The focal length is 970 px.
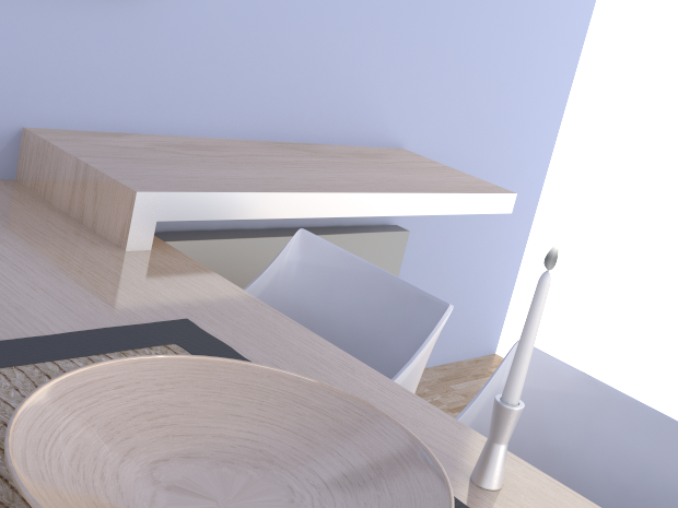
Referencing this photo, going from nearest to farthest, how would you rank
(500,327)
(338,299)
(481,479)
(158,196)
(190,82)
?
(481,479) → (158,196) → (338,299) → (190,82) → (500,327)

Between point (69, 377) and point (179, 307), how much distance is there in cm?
52

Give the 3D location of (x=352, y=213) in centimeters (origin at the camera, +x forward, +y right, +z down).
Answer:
(234, 3, -10)

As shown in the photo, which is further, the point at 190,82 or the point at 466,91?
the point at 466,91

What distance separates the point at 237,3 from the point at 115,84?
390 mm

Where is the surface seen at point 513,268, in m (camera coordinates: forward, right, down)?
(3.83, 0.69, 0.06)

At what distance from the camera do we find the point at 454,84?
10.4 feet

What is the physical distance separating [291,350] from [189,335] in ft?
0.56

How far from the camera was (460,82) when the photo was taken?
125 inches

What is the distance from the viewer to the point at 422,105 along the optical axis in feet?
10.1

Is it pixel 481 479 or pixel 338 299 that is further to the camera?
pixel 338 299

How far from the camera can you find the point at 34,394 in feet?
3.68

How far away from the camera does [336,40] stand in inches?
108

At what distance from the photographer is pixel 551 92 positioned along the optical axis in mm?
3574

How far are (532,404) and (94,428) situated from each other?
32.8 inches

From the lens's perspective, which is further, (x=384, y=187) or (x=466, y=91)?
(x=466, y=91)

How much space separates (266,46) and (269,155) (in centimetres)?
30

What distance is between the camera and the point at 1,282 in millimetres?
1630

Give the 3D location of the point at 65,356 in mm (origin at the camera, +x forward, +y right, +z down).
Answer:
(1412, -389, 146)

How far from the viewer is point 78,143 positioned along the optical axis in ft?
7.05

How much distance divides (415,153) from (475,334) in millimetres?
1019

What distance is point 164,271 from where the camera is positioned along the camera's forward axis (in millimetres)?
1857

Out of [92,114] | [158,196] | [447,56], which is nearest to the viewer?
[158,196]
